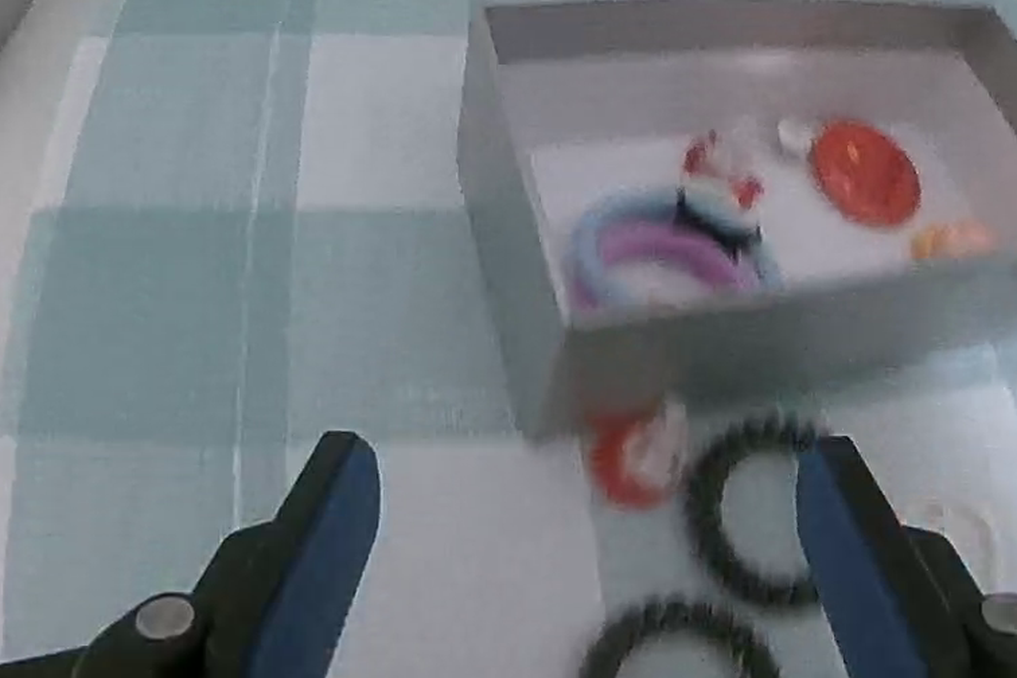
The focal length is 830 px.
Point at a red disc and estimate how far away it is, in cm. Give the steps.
Location: (864, 171)
Endpoints: (819, 129), (910, 220)
Size in pixels = sqrt((910 - 819)^2 + (220 - 129)^2) = 129 px
Actual size: about 4.5 cm
Distance = focal length * actual size / size in pixels = 830 * 4.5 / 129 = 29.0 cm
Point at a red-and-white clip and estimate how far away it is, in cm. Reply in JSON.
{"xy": [632, 458], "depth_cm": 19.8}
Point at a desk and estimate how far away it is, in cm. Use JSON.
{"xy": [155, 195], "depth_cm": 22.3}
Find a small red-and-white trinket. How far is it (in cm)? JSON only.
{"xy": [725, 167], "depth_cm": 26.6}
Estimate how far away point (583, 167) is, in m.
0.256
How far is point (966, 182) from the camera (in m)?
0.279
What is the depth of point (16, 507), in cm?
16.4
